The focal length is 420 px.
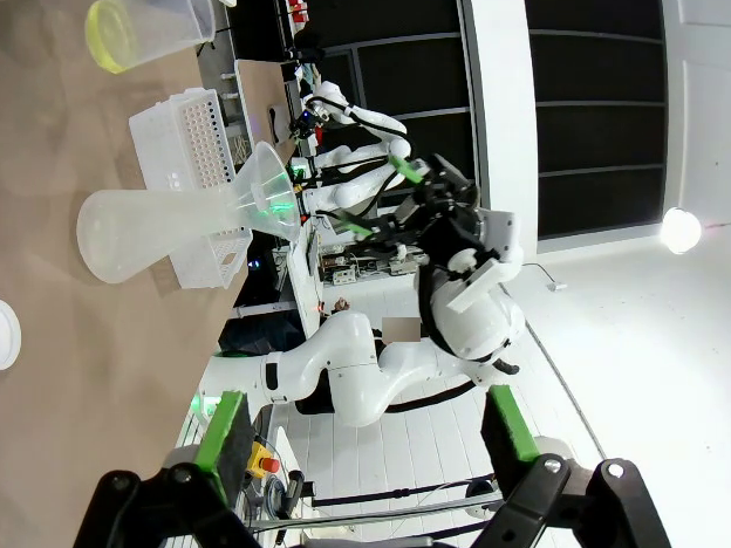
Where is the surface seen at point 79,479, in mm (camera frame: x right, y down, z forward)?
(-259, 184, 288)

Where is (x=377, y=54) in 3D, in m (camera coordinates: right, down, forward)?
(0.131, -2.379, 4.179)

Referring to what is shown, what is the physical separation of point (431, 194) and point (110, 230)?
344 millimetres

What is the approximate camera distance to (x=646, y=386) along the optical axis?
9.525 feet

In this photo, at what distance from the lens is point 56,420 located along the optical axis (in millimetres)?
283

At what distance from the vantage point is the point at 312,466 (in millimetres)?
2891

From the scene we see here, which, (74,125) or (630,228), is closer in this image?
(74,125)

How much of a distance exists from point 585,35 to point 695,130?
1873mm

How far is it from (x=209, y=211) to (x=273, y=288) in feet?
7.587

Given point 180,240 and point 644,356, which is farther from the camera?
point 644,356

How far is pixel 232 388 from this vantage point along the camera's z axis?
0.850 meters

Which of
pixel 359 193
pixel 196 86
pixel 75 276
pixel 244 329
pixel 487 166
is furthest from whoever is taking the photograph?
pixel 487 166

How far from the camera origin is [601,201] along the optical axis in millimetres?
5015

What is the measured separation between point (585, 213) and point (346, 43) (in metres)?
3.665

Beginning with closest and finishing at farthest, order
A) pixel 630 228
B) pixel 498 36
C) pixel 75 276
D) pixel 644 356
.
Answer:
pixel 75 276, pixel 644 356, pixel 498 36, pixel 630 228

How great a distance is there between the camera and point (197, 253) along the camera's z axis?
572 millimetres

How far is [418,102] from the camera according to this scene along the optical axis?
14.684 ft

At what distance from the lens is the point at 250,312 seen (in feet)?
6.994

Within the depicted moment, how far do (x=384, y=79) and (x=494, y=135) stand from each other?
4.502 feet

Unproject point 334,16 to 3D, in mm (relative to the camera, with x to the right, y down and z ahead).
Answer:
(-330, -2719, 3915)

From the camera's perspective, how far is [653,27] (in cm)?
388.3

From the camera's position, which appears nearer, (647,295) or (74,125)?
(74,125)

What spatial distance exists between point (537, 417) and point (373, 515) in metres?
2.522
